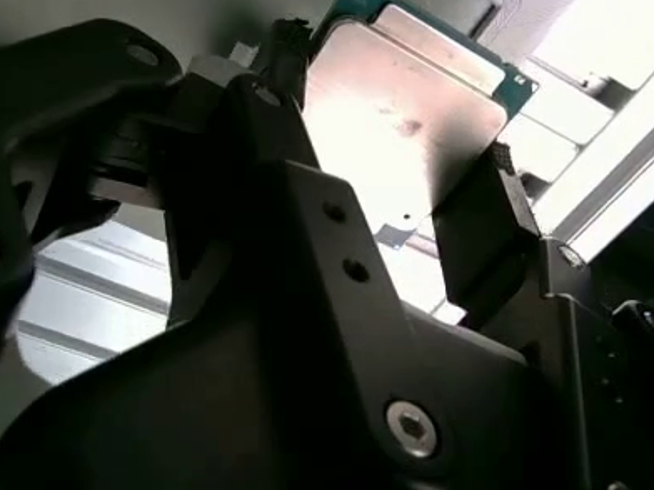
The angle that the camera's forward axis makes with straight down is 41°.
